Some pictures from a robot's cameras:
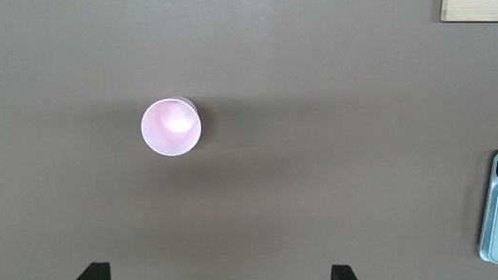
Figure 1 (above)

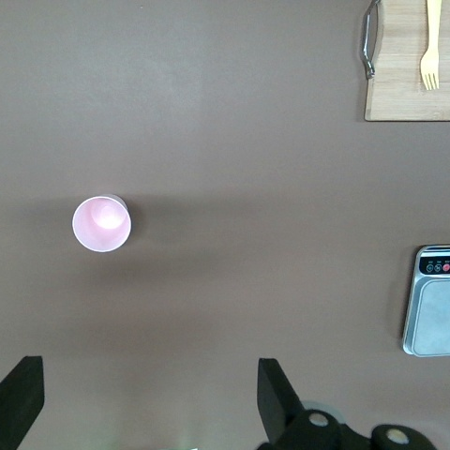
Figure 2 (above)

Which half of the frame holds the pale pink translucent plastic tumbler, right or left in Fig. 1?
left
